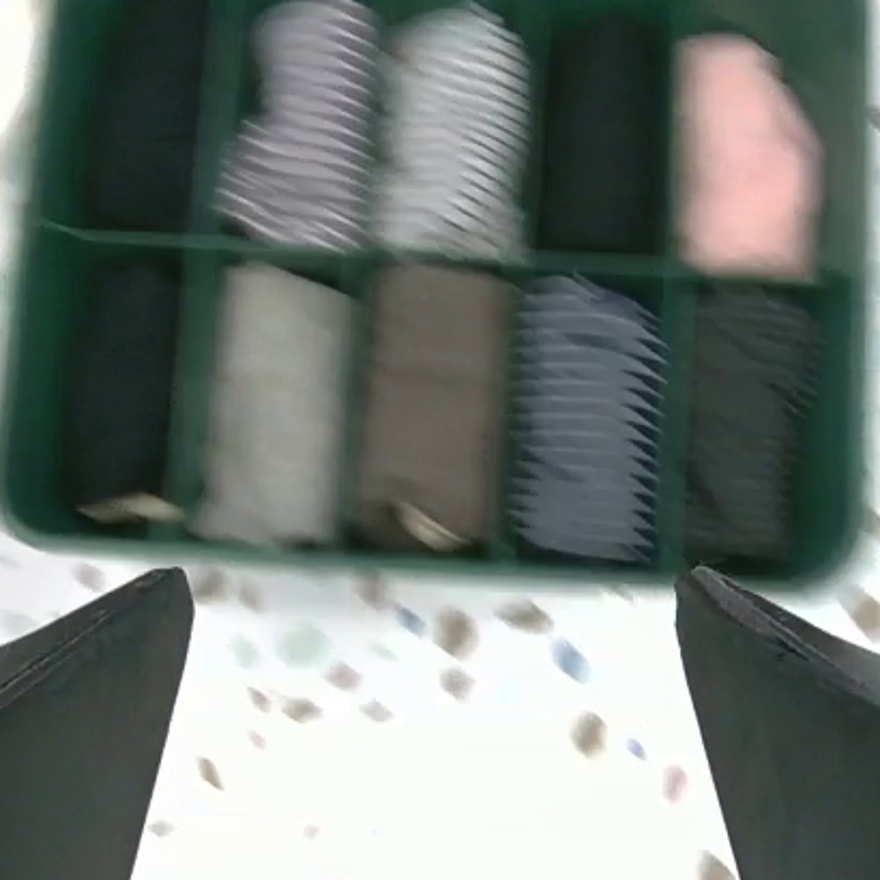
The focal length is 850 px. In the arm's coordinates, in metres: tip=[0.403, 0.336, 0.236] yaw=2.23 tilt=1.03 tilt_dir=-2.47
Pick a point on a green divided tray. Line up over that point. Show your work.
Green divided tray: at (801, 9)
Where the gripper would land: (449, 605)
Offset right in the image: about 0.136 m
Offset up in the image: about 0.221 m
Image right, in the arm's axes = (cos(yaw), sin(yaw)) = (cos(2.23), sin(2.23)) = (-0.612, 0.790)
Image up, in the arm's axes = (-sin(yaw), cos(yaw)) = (-0.790, -0.612)
Move = offset right * image right + offset up * image up = 0.136 * (-0.612, 0.790) + 0.221 * (-0.790, -0.612) = (-0.258, -0.028) m
Target = tip + move = (0.403, 0.336) + (-0.258, -0.028) = (0.145, 0.308) m
Distance to move = sqrt((-0.258)^2 + (-0.028)^2) = 0.260 m
Lined up before the move (within 0.02 m)? 0.260 >= 0.02, so no
